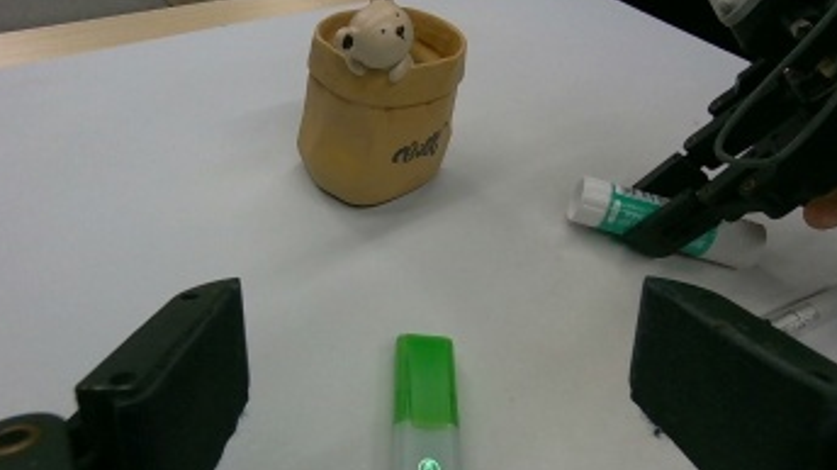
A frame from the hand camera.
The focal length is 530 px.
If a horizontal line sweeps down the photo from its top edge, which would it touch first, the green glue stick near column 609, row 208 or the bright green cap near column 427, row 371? the green glue stick
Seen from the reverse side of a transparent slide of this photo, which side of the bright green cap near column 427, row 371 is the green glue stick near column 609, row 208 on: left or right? left
